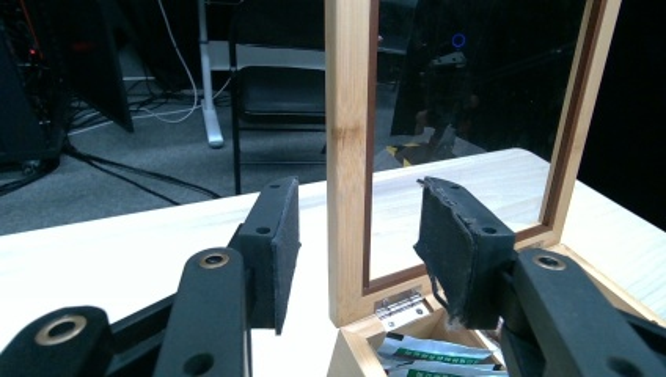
I'd like the distance from the camera to the point at <145, 215>. Measure in mm. Use a full sentence.
=> The range from the camera to the point at <145, 215> is 364 millimetres.
Can you measure the point at <614, 222> to the point at <344, 63> (mm)? Use a full sentence.
=> As the crow flies, the point at <614, 222> to the point at <344, 63> is 510 millimetres.
hey which is further back, the point at <131, 184> or the point at <259, 281>
Use a full sentence.
=> Ranking the point at <131, 184> and the point at <259, 281> by depth, the farther comes out as the point at <131, 184>.
Which has the lower depth value, the point at <344, 63> or the point at <614, 222>? Use a full sentence.
=> The nearer to the camera, of the point at <344, 63> and the point at <614, 222>, is the point at <344, 63>.
Please report the distance between the lens and the point at <33, 252>. Measure in mm. Use a full sentence.
=> The point at <33, 252> is at a depth of 307 millimetres.
distance camera the point at <44, 242>
Measure in mm. Use a full sentence.
=> The estimated depth of the point at <44, 242> from the camera is 317 millimetres.
Estimate, in the real 3D scene, the distance from the point at <131, 184> to the point at <145, 215>. Measure in mm. Use a full sentence.
=> The point at <131, 184> and the point at <145, 215> are 1139 millimetres apart.
What distance separates the point at <44, 242> from the point at <259, 281> (mm)? Use a full sentence.
=> The distance of the point at <44, 242> from the point at <259, 281> is about 351 millimetres.
